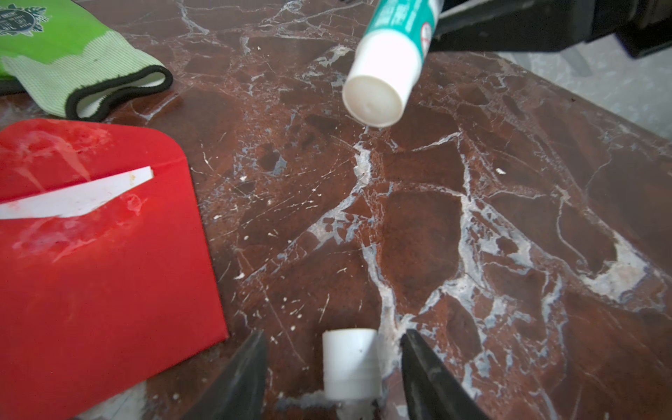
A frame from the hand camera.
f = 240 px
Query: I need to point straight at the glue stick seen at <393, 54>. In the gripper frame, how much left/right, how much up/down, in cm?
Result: Right by 1.8 centimetres; up by 9.5 centimetres.
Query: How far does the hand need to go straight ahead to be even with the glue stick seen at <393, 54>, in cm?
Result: About 2.0 centimetres.
